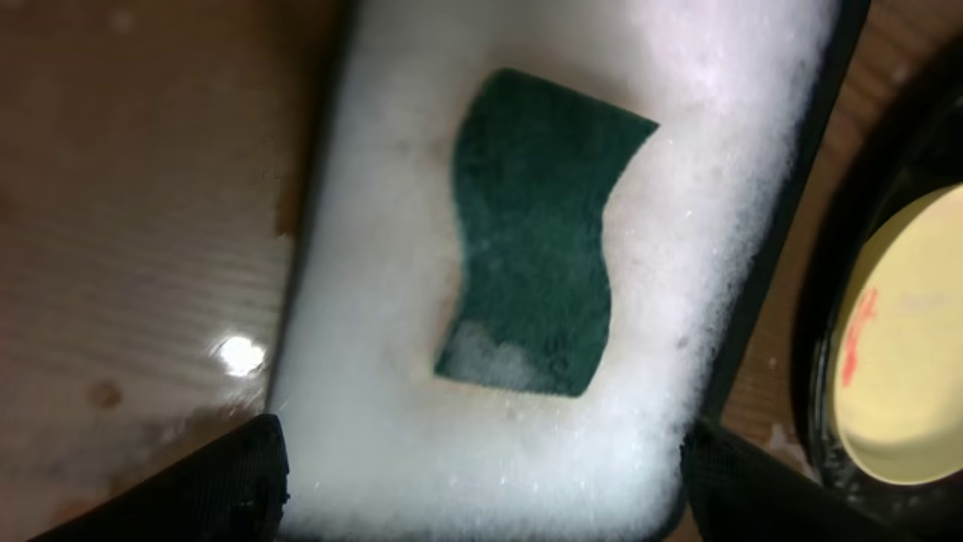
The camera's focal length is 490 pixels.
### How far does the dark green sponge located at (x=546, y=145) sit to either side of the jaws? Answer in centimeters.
right: 2.3 centimeters

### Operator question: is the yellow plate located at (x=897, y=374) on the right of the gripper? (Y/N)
Y

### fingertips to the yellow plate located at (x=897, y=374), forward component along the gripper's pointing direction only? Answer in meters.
around 0.168 meters

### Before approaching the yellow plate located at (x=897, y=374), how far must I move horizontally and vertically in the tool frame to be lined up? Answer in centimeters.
right: 25.2 centimeters and down: 11.4 centimeters

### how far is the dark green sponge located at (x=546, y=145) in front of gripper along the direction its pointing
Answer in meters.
around 0.108 meters

